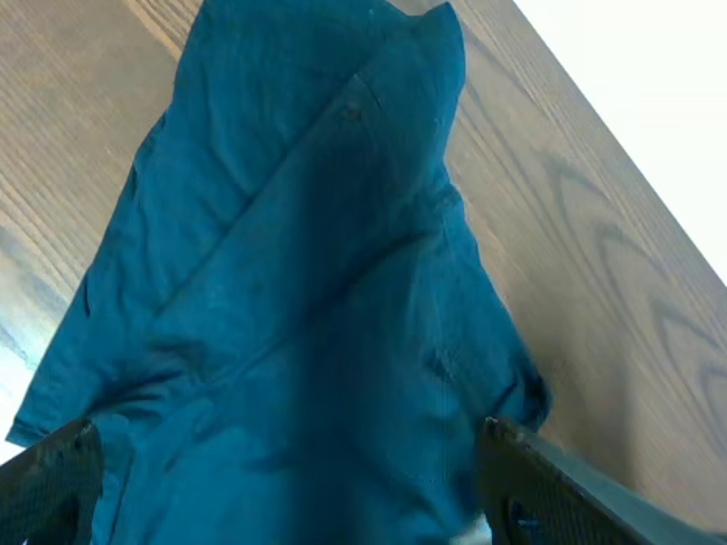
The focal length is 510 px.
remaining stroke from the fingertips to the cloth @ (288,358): 26.8cm
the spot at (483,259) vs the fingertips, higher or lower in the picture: higher
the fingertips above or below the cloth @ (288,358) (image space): below
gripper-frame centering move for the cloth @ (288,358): left 0.1cm and down 17.9cm
